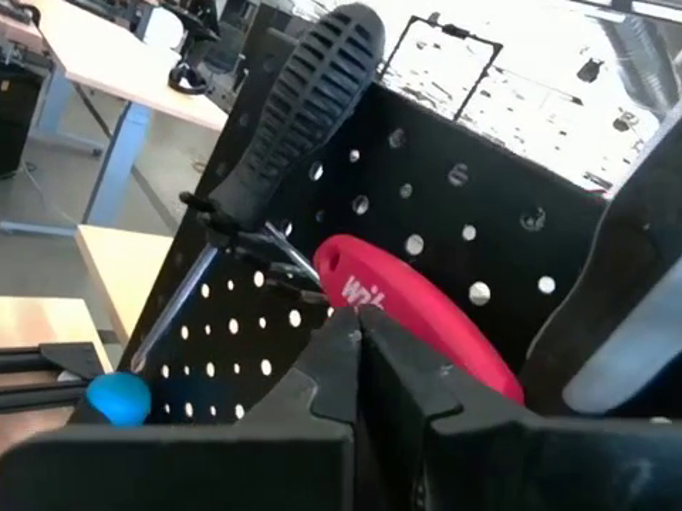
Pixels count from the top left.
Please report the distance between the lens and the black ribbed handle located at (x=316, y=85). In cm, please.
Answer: Around 14.6cm.
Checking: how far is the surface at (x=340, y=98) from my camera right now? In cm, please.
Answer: Around 15.1cm.
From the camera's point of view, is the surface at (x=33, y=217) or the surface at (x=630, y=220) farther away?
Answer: The surface at (x=33, y=217).
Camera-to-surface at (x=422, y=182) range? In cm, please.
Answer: Around 15.0cm.
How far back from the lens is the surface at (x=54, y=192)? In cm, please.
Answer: Around 230.1cm.
